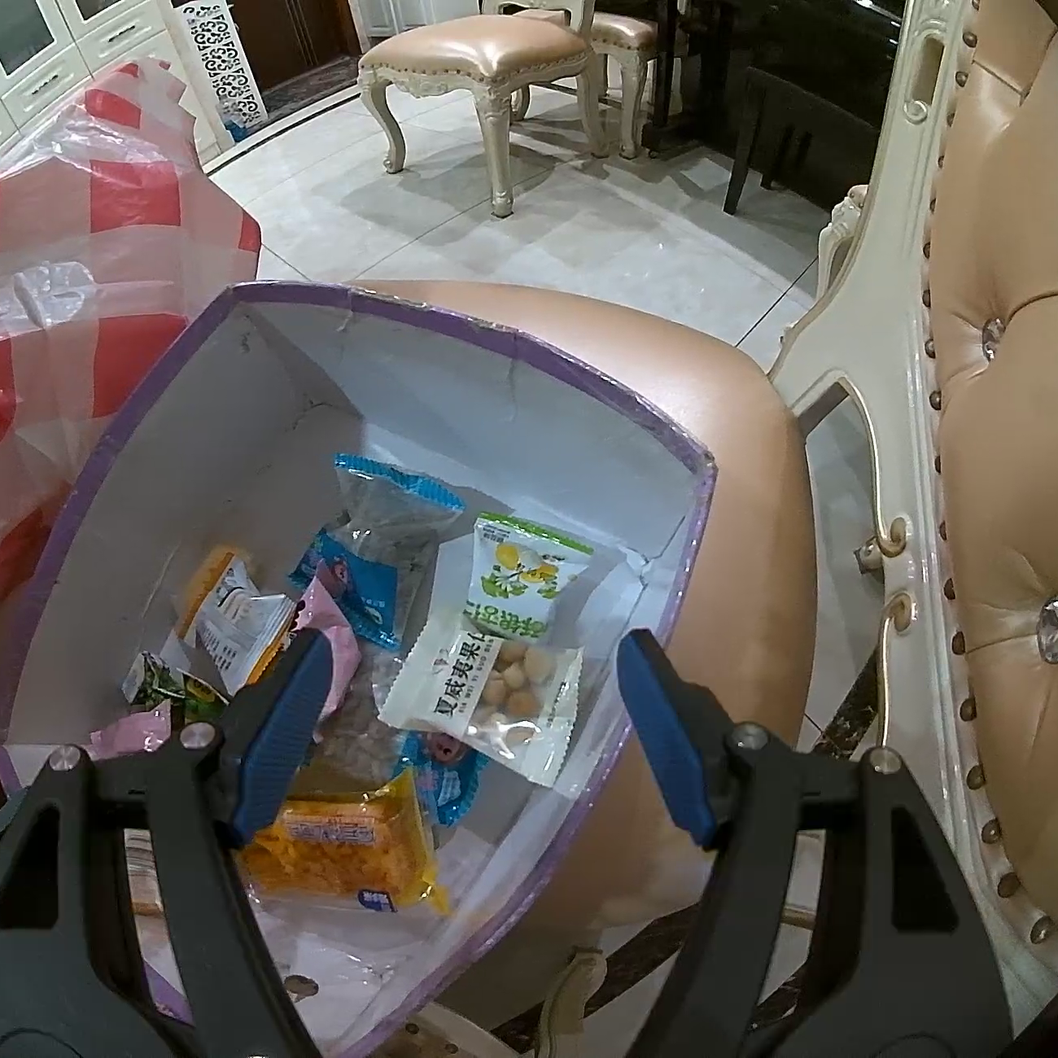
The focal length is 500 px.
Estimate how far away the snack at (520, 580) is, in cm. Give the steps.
Physical size ≈ 5.3 cm
Endpoints: (503, 635), (538, 524)
Size in the image = √((538 - 503)² + (635 - 524)²) = 116 px
Depth = focal length · physical size / size in the image = 500 · 5.3 / 116 = 22.8 cm
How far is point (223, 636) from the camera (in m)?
0.223
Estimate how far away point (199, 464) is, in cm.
24.8
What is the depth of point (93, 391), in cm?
18.4
